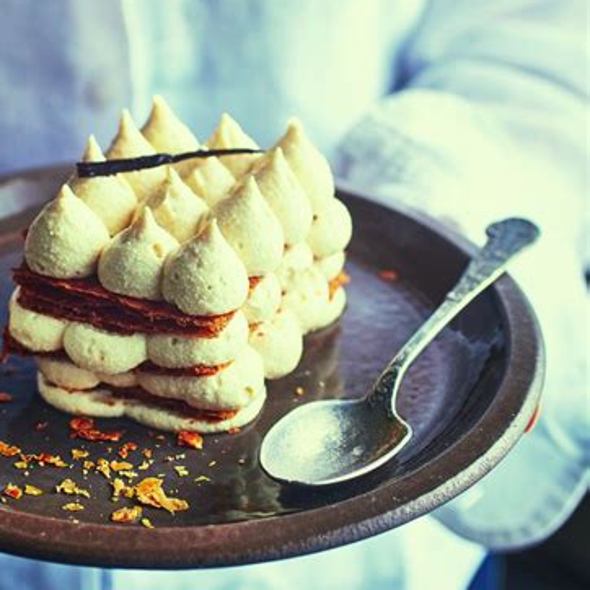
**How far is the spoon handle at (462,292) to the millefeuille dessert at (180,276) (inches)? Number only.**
3.7

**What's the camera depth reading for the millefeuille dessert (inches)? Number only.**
19.8

